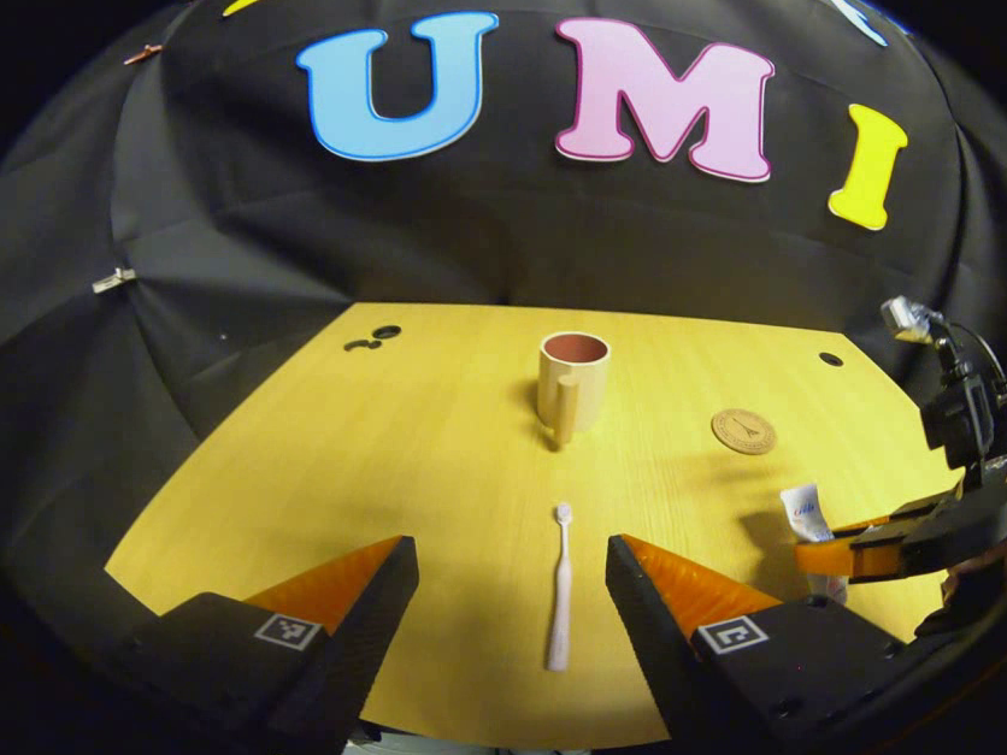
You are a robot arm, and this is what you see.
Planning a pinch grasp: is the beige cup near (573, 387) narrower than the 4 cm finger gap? no
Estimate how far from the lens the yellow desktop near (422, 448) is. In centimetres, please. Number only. 40.0
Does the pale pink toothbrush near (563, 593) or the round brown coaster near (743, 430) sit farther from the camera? round brown coaster
